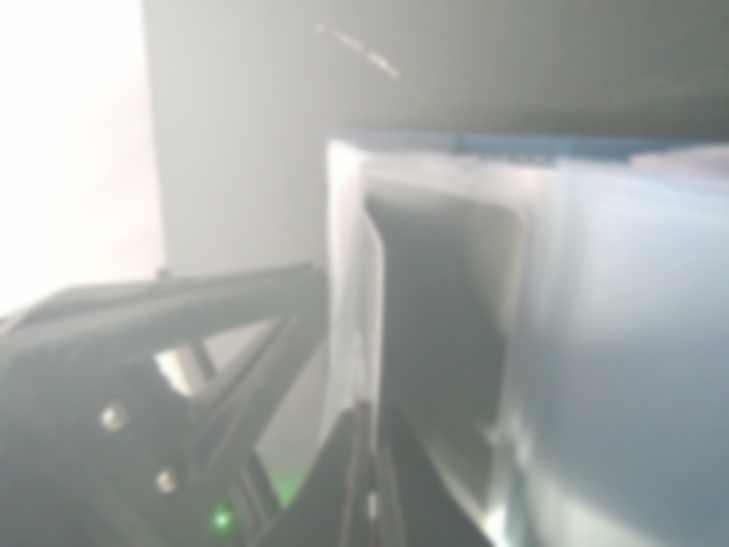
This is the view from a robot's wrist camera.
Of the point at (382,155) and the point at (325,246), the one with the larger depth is the point at (325,246).
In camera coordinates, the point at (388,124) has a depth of 10cm.
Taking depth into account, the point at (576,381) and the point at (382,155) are 6cm apart.
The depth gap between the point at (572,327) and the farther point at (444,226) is 2cm.
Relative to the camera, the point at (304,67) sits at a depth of 13cm.
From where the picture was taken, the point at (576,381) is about 7cm away.
